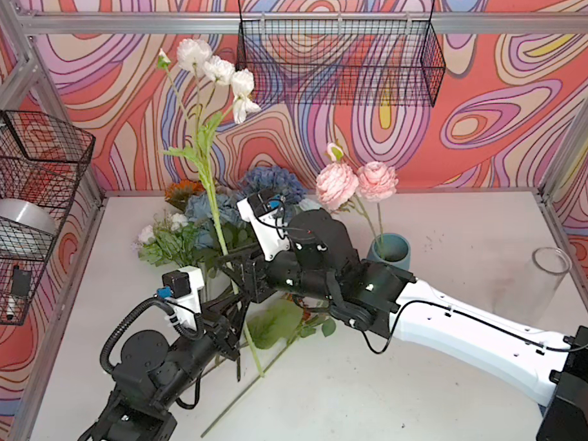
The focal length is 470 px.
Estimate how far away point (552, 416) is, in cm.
46.1
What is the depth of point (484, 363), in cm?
50.9
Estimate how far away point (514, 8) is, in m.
0.944
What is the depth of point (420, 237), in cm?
114.5
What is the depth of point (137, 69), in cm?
102.3
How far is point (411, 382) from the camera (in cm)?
91.2
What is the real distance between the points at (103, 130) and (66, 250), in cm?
30.0
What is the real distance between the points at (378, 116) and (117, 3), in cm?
60.6
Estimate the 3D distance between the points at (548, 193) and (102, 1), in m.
1.169
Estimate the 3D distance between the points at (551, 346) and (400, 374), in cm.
48.2
